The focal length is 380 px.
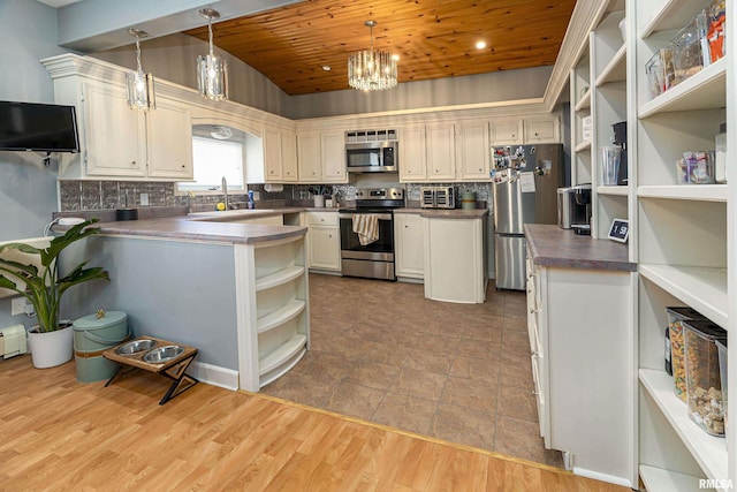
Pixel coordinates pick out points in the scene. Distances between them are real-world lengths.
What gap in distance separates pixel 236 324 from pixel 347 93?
4579mm

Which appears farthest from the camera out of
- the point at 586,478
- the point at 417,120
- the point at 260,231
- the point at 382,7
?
the point at 417,120

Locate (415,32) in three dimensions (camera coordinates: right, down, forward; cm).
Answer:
(51, -233, 421)

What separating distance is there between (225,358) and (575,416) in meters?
1.94

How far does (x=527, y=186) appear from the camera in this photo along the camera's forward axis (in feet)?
13.4

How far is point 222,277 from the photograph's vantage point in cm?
236

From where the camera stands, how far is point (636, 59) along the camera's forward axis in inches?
55.9

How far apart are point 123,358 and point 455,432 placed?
6.48 ft

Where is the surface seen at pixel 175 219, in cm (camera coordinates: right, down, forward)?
(-185, -25, 369)

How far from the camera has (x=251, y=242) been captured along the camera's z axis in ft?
7.38

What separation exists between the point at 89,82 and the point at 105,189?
930mm

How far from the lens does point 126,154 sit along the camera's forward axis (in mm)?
3379

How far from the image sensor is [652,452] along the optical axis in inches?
58.6

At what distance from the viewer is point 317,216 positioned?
550 centimetres

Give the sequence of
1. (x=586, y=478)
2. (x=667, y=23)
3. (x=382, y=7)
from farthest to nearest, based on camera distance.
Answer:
(x=382, y=7)
(x=586, y=478)
(x=667, y=23)

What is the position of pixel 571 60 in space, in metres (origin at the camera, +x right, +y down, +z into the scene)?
(1.48, -1.35, 2.81)

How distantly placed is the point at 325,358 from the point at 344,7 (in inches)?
130

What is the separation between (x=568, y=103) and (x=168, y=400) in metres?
4.84

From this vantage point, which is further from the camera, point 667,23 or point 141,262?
point 141,262

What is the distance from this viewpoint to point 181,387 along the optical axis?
2400 millimetres

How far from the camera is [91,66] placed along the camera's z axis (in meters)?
3.06

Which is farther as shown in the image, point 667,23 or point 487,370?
point 487,370

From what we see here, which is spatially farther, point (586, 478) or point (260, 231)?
point (260, 231)
